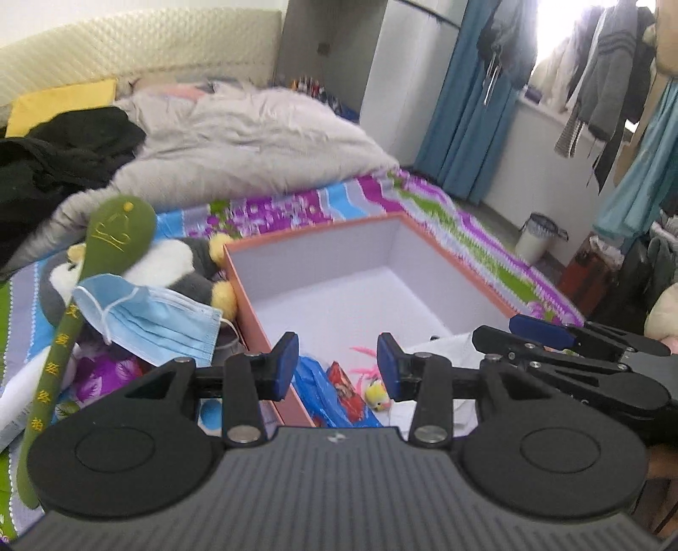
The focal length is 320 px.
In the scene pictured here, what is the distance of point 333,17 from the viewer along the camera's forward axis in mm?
1622

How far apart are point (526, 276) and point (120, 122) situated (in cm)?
115.3

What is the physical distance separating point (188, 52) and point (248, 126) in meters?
1.008

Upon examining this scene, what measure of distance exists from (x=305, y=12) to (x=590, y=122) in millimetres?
1743

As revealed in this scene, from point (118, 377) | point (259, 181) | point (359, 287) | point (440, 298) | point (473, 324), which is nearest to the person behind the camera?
point (118, 377)

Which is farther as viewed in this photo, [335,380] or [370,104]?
[370,104]

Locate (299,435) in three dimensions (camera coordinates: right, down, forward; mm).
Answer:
(-8, 36, 60)

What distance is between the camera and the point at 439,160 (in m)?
2.302

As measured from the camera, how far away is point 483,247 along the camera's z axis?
2.401 feet

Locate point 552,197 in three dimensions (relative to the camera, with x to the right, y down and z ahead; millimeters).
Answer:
(1473, -476, 1792)

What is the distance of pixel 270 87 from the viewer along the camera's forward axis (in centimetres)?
169.8

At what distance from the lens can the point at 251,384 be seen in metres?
0.082

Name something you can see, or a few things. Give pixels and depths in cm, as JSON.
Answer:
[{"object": "blue bag", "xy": [315, 388], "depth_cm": 33.0}, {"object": "blue face mask", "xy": [156, 318], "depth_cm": 30.2}, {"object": "green spoon-shaped plush", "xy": [114, 237], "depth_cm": 31.9}, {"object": "grey-white plush toy", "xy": [182, 271], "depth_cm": 35.9}, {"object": "red packet", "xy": [345, 388], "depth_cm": 37.9}, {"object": "grey fluffy blanket", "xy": [254, 140], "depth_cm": 81.0}]

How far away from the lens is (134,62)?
1.145 meters

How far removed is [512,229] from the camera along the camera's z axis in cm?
209.0

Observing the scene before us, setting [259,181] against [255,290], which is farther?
[259,181]

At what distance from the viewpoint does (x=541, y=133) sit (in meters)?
1.695

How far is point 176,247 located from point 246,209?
26.6 cm
